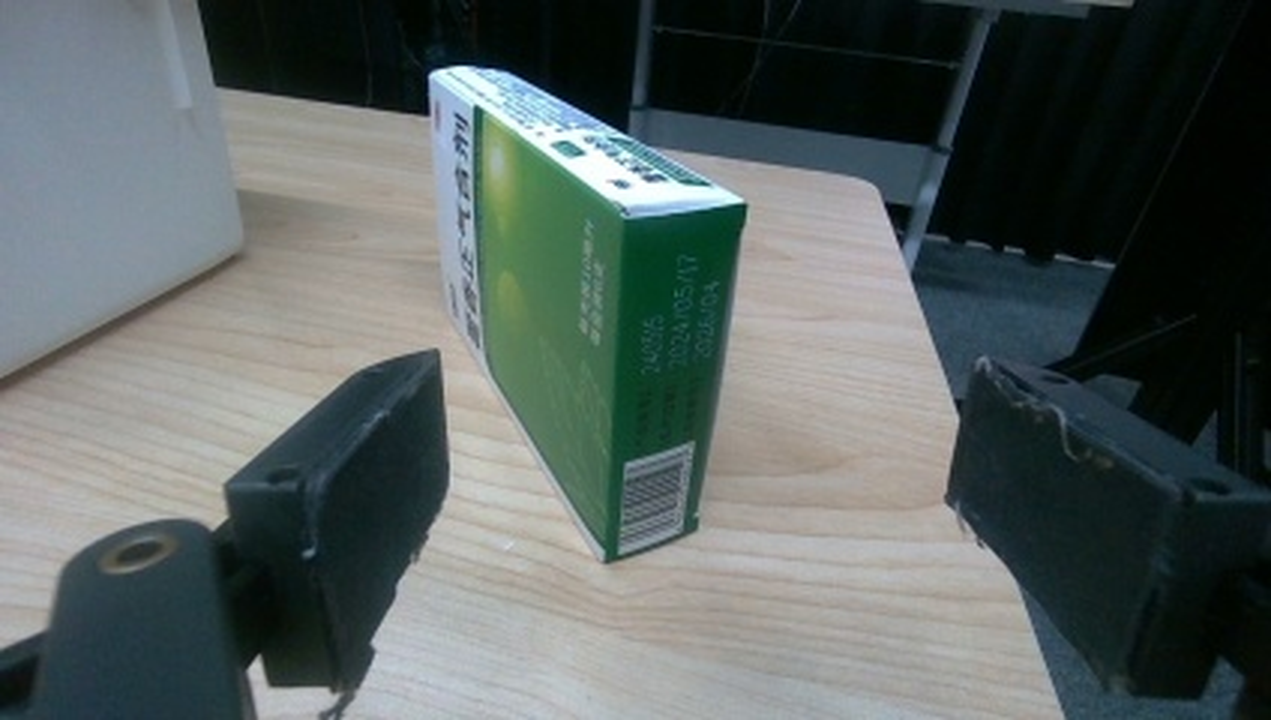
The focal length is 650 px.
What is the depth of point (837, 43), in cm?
168.3
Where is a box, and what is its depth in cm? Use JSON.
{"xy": [589, 232], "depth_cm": 12.7}
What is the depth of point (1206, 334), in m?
0.95
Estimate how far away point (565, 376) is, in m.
0.15
